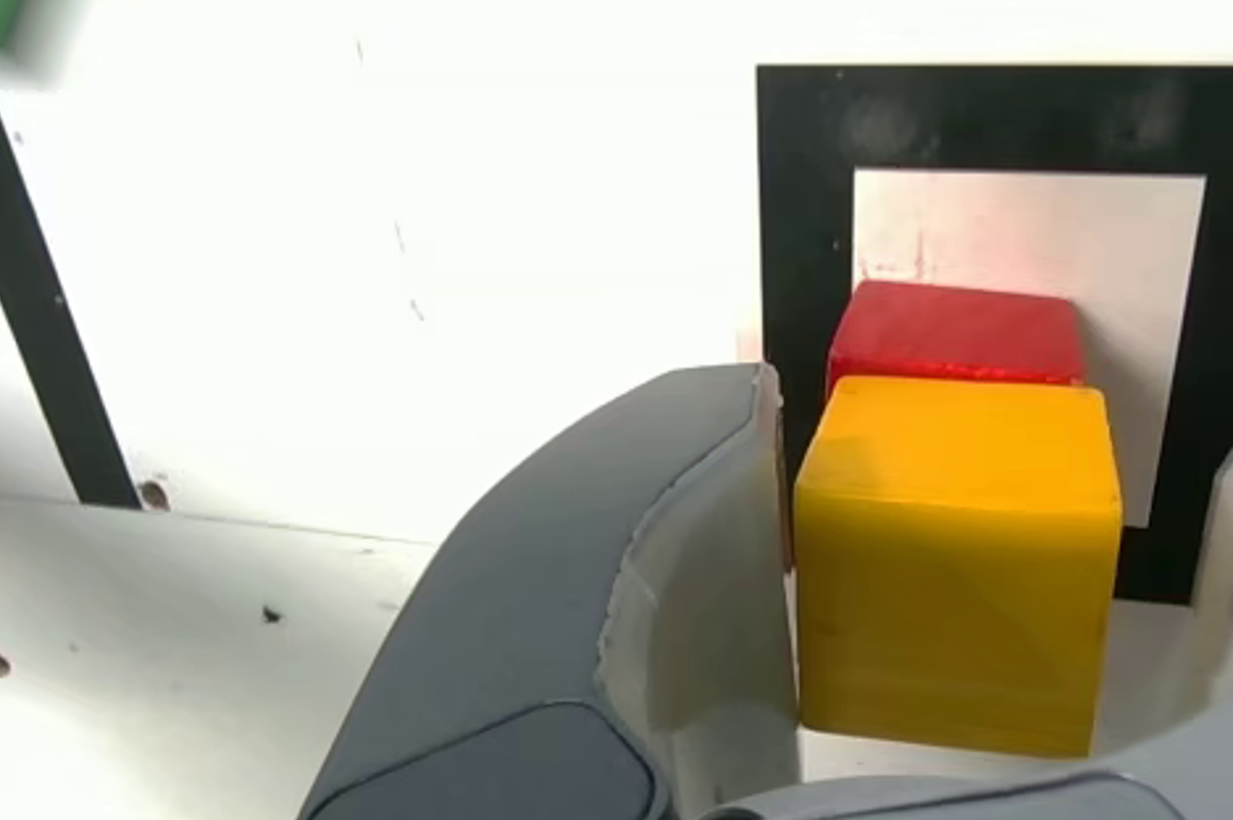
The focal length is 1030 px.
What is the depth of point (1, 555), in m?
0.289
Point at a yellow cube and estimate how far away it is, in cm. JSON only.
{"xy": [955, 587], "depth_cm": 12.4}
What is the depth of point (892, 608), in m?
0.127
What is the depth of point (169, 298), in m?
0.235
